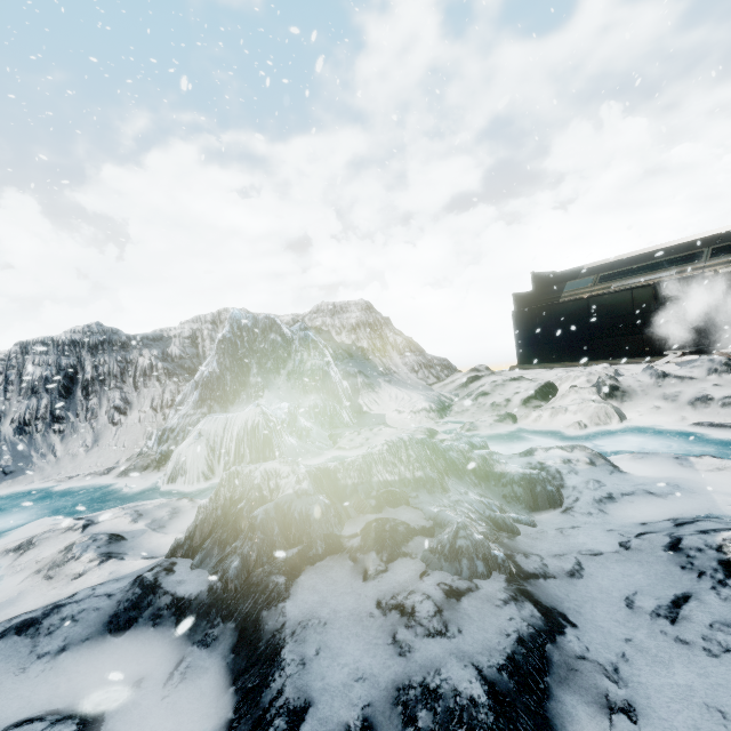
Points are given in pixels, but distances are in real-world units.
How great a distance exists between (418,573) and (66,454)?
13211 millimetres

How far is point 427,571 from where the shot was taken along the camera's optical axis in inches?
127

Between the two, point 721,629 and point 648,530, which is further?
point 648,530

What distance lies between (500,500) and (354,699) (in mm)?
3265

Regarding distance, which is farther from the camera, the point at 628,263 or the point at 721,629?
the point at 628,263

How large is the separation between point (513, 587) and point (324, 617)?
1.57 meters

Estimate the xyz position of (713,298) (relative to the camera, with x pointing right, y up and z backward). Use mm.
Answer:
(11634, 2235, -12227)

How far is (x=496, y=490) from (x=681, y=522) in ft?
6.46

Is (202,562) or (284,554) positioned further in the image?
(202,562)

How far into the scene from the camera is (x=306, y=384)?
1366 cm

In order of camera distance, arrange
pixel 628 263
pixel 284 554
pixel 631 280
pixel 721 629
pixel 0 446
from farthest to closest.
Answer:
pixel 628 263 > pixel 631 280 > pixel 0 446 > pixel 284 554 > pixel 721 629

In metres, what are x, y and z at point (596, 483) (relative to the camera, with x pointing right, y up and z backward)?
(3.35, -1.71, -5.29)

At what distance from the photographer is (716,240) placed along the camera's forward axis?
1363 cm

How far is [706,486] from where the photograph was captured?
5.09 metres

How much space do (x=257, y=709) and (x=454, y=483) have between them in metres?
3.29

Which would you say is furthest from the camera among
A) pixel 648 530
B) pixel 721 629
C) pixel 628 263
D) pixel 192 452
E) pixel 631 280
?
pixel 628 263

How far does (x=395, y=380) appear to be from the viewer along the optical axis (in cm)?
1633

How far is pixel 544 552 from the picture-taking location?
12.3 feet

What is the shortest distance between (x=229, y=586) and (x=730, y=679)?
149 inches

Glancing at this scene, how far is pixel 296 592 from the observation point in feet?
10.8

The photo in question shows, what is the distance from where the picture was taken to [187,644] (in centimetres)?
319

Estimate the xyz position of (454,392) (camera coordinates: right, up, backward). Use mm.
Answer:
(3661, -1110, -15117)

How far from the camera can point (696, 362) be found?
979 centimetres
